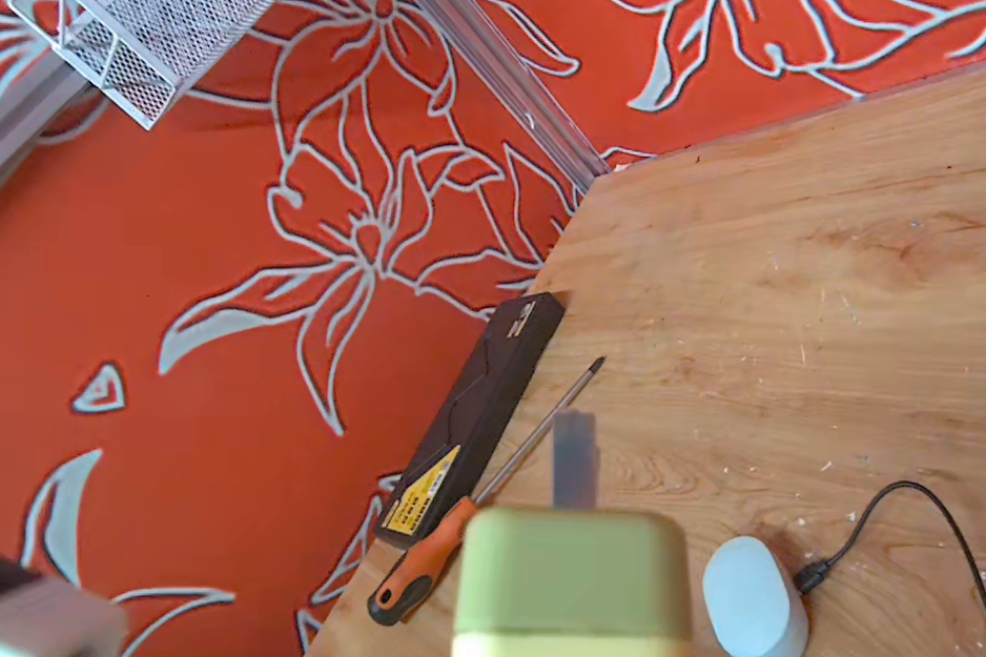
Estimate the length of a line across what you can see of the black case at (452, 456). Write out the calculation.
True size ≈ 24.8 cm
Edge pixels: (403, 546), (544, 294)
Apparent size = √((544 − 403)² + (546 − 294)²) = 289 px
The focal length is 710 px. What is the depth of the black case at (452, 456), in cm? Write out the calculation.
Distance from the camera = focal length × true size ÷ apparent size = 710 × 24.8 ÷ 289 = 60.9 cm
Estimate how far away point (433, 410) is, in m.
0.76
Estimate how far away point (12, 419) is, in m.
0.55
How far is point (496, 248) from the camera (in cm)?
81.8
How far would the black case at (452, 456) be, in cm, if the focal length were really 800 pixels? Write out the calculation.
Distance from the camera = focal length × true size ÷ apparent size = 800 × 24.8 ÷ 289 = 68.7 cm
